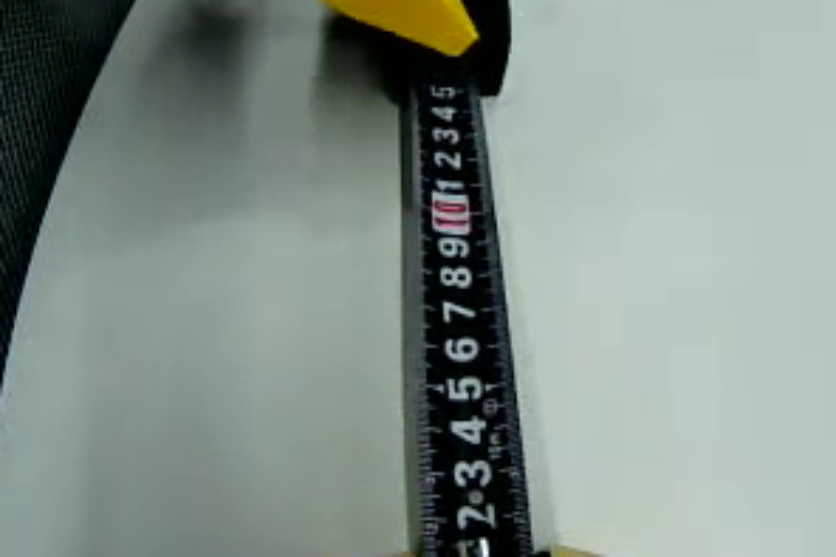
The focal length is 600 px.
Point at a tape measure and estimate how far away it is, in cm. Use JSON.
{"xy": [475, 547], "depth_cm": 11.2}
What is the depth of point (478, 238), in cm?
15.0
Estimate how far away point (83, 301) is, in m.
0.166
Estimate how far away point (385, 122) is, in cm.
19.3
